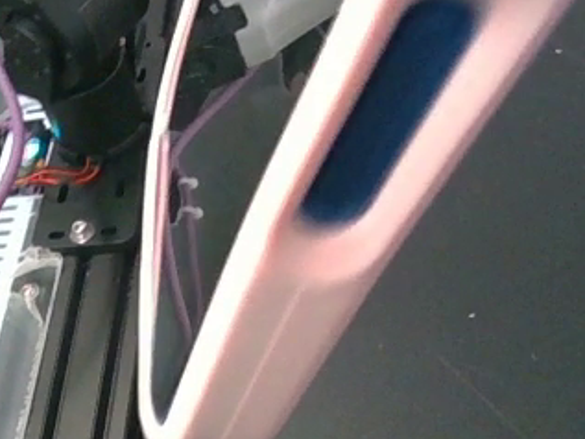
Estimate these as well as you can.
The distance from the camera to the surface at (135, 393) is 15.2 in.
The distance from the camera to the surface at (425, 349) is 14.9 in.
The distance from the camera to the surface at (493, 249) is 16.3 in.
